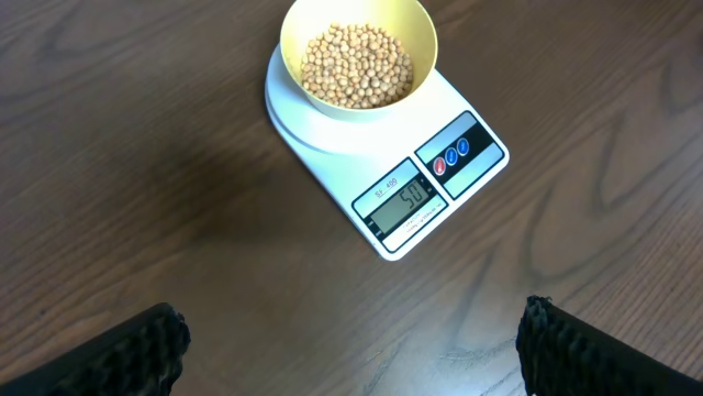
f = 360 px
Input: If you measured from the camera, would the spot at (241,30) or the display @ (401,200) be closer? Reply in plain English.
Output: the display @ (401,200)
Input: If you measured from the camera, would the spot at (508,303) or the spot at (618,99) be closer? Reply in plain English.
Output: the spot at (508,303)
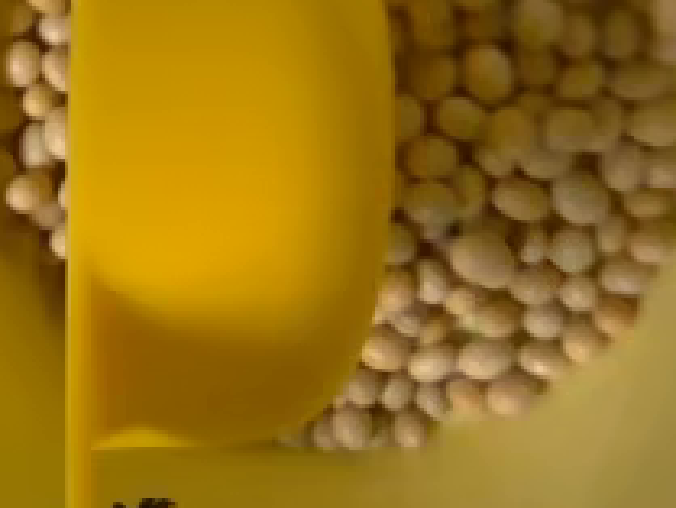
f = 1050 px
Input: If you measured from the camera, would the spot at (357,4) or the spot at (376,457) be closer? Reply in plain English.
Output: the spot at (357,4)
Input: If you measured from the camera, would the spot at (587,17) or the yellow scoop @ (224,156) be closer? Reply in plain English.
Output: the yellow scoop @ (224,156)
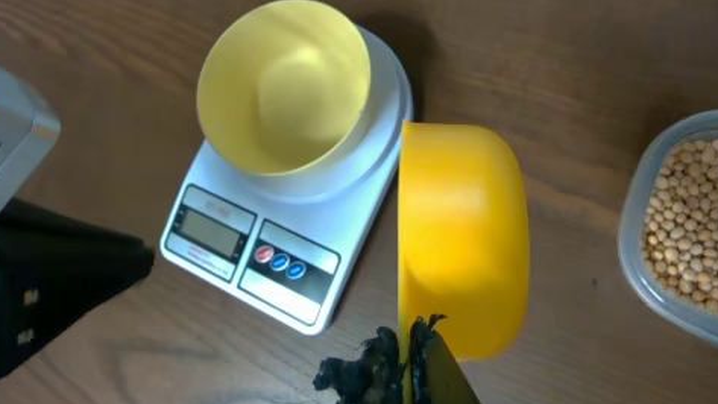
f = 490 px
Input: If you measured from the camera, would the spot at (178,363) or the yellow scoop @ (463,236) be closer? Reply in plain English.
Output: the yellow scoop @ (463,236)
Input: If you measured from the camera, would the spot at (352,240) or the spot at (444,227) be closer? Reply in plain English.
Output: the spot at (444,227)
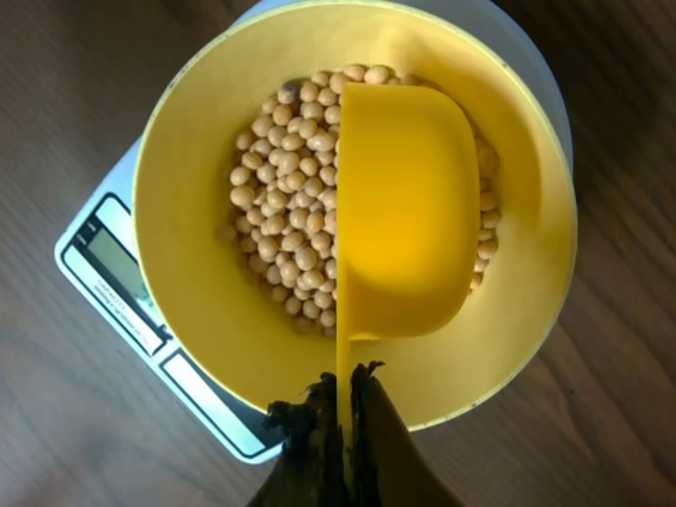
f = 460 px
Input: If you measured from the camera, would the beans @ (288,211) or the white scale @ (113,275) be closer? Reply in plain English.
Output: the beans
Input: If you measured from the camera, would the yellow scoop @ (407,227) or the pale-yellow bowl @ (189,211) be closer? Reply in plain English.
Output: the yellow scoop
